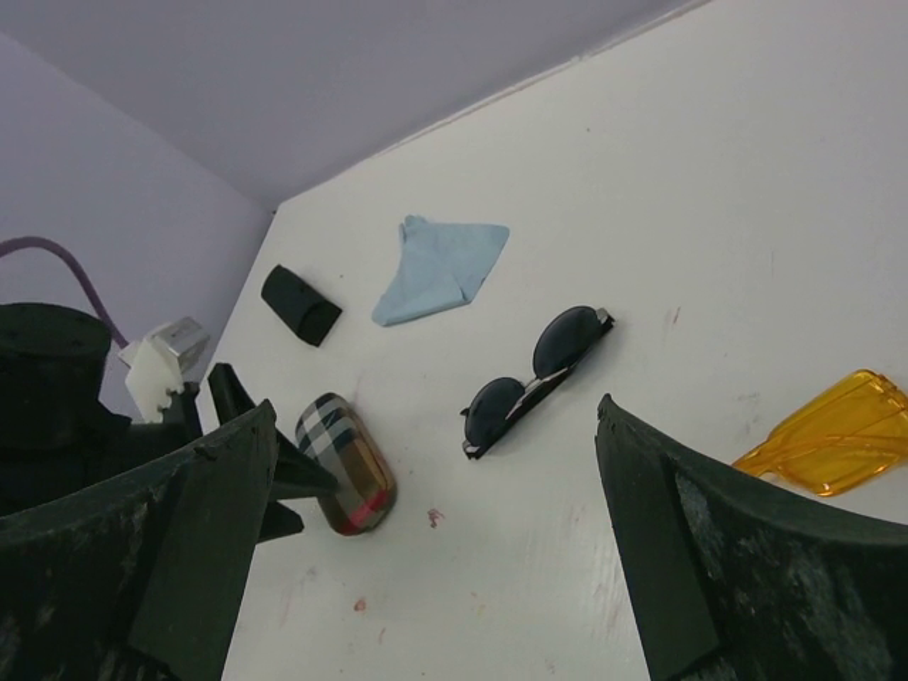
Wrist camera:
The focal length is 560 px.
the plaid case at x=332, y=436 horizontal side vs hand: left
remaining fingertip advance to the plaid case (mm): 173
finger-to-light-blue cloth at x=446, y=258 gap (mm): 421
